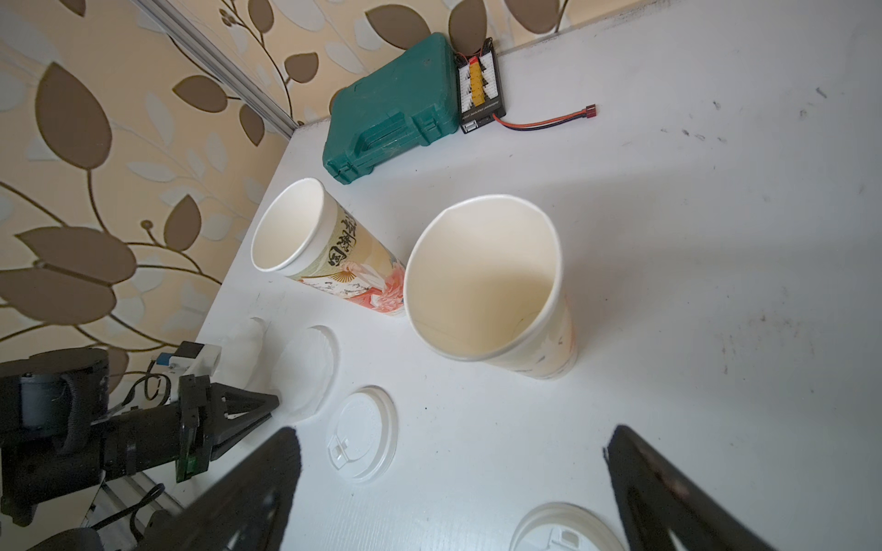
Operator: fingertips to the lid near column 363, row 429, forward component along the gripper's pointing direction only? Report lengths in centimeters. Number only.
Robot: 16.6
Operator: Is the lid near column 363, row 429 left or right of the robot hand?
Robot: left
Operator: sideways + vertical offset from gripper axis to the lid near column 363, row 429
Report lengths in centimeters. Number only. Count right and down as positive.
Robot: [-9.5, 21.0]
